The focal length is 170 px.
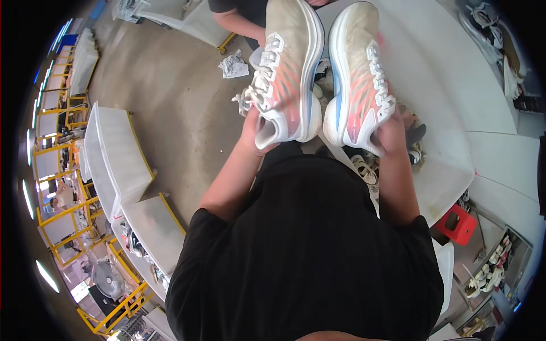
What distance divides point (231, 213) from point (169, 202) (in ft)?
7.257

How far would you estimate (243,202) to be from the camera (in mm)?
336

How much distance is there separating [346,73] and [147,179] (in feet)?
8.101

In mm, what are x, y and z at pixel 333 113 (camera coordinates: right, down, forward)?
(74, -99, 257)

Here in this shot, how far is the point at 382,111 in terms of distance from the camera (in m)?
0.208

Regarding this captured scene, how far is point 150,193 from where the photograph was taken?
1.984m

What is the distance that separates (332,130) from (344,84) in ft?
0.257

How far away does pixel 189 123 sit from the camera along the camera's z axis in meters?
1.661

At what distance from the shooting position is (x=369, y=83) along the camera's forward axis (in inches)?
7.56

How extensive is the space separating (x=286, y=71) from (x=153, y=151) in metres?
2.501

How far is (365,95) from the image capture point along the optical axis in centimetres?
20.6

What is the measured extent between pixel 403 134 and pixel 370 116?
3.45 inches

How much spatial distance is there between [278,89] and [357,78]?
0.361 ft

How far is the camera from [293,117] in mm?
252

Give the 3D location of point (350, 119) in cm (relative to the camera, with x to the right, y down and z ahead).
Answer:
(9.8, -8.6, 24.2)

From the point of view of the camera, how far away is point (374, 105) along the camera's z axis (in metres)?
0.209

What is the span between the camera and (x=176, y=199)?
1.927 metres

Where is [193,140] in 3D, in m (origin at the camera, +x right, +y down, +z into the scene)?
(-1.016, -0.386, 1.681)
